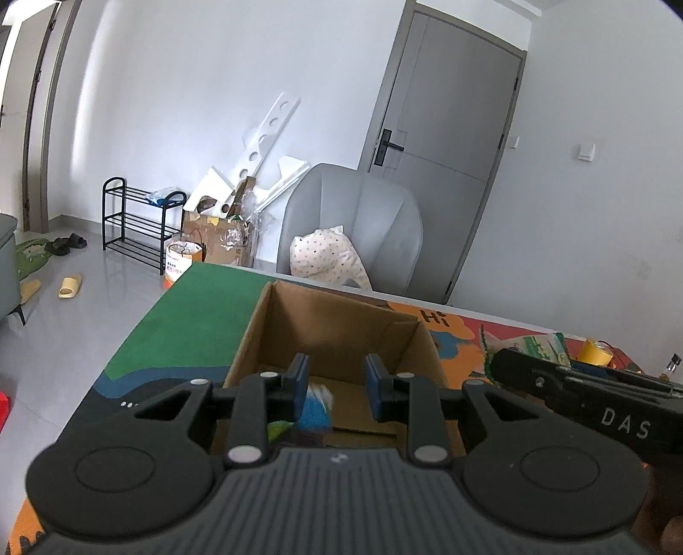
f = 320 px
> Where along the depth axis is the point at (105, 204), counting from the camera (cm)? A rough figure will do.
approximately 184 cm
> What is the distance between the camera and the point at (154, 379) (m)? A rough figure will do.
approximately 0.27 m
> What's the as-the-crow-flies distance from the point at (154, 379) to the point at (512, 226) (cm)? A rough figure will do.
approximately 179 cm
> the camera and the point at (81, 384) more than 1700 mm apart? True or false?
false
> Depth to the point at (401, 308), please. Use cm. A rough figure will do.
approximately 55 cm
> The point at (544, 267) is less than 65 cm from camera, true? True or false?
false
